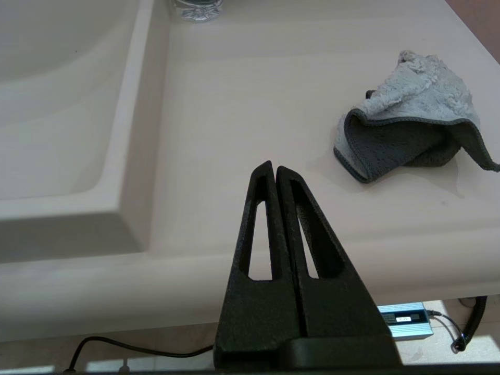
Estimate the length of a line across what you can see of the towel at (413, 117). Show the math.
Physical size ≈ 9.3 cm
Edge pixels: (408, 51), (418, 166)
Size in pixels = √((418 − 408)² + (166 − 51)²) = 115 px
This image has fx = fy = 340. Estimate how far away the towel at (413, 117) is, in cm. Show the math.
Distance from the camera = focal length × physical size ÷ size in pixels = 340 × 9.3 ÷ 115 = 27.5 cm
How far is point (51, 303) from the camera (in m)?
0.229
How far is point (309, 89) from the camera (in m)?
0.334
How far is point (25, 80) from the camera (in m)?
0.423
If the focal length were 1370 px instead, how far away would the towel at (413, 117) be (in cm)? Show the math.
Distance from the camera = focal length × physical size ÷ size in pixels = 1370 × 9.3 ÷ 115 = 110.8 cm
